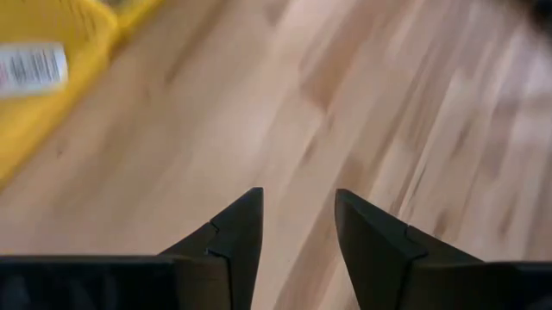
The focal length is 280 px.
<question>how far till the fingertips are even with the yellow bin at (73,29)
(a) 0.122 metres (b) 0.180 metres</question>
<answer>(a) 0.122 metres</answer>
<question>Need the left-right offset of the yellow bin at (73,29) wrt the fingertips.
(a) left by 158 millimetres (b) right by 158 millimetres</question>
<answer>(a) left by 158 millimetres</answer>
